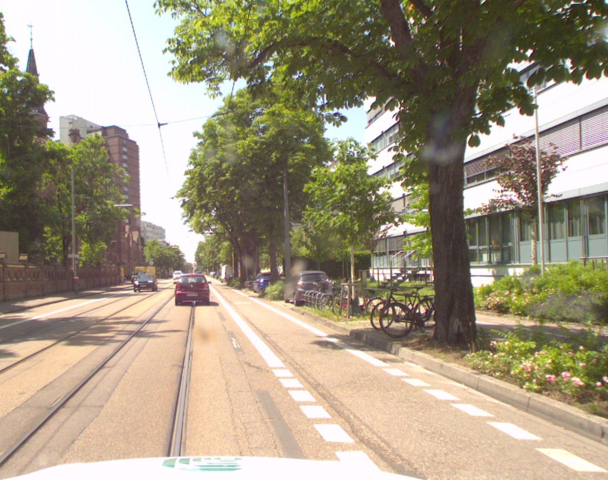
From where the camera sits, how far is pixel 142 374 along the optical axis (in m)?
7.04

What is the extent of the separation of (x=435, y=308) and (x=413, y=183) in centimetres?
293

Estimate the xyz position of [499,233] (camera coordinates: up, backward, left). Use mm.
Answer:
(213, -28031, -9453)

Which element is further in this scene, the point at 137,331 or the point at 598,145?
the point at 598,145

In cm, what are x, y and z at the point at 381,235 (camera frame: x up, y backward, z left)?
(28, -4032, -544)

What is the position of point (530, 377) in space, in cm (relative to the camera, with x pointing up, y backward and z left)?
(-163, -647, -256)

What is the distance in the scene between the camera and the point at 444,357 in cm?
840

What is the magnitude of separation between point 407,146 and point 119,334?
7852mm

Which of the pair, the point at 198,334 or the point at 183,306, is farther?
the point at 183,306

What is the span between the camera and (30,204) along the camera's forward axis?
1352 inches

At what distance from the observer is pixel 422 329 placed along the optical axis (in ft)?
35.7

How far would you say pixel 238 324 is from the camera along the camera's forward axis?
14.1 meters

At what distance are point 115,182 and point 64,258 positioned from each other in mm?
9424

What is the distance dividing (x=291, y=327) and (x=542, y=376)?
7781 millimetres

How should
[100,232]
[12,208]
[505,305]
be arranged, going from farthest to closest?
[100,232]
[12,208]
[505,305]

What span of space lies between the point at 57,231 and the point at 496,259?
37.8 m

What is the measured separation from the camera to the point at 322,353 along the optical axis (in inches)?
371

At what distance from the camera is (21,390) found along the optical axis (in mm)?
5939

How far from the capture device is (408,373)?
7856mm

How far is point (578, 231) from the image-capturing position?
22.8 m

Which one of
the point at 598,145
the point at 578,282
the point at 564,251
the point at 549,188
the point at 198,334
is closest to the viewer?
the point at 198,334

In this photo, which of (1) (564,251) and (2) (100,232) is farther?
(2) (100,232)

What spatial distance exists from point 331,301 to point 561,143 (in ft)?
40.2
